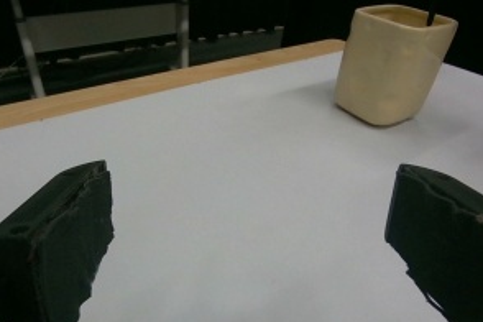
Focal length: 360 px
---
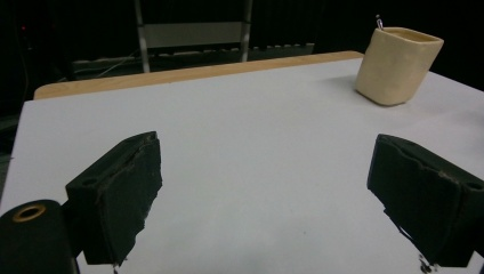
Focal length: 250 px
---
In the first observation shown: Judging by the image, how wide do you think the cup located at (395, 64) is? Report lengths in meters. 0.098
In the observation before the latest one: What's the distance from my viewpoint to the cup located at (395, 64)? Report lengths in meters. 0.353
